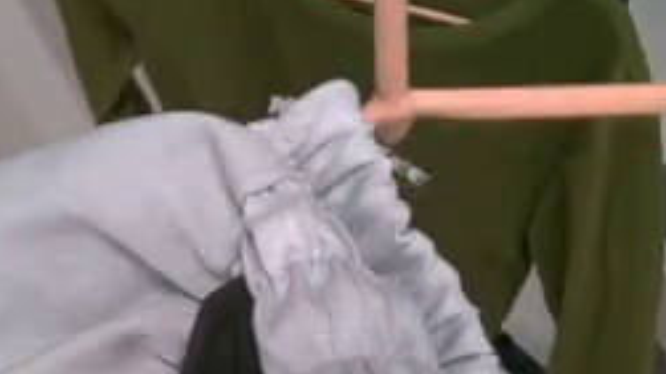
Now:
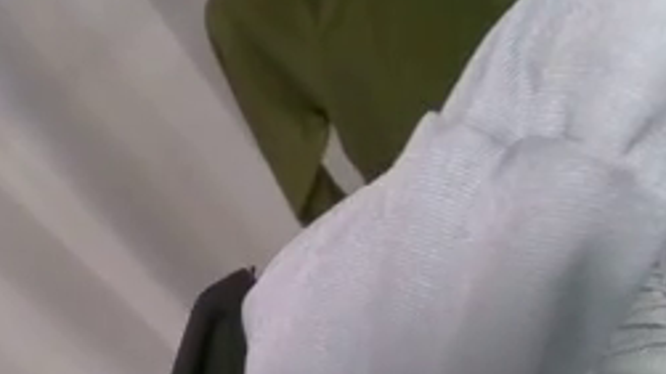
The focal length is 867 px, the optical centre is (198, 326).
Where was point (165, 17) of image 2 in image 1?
out of view
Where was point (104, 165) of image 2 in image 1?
out of view
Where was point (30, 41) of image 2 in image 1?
out of view
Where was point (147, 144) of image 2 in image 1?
out of view
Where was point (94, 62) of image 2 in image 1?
out of view
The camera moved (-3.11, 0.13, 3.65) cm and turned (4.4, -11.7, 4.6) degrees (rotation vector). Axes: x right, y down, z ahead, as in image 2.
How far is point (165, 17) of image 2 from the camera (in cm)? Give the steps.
Match in image 1: out of view, so can't triangulate
Depth by eye ~ 109.5 cm
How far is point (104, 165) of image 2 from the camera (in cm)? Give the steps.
Match in image 1: out of view, so can't triangulate
Depth by eye ~ 117.7 cm
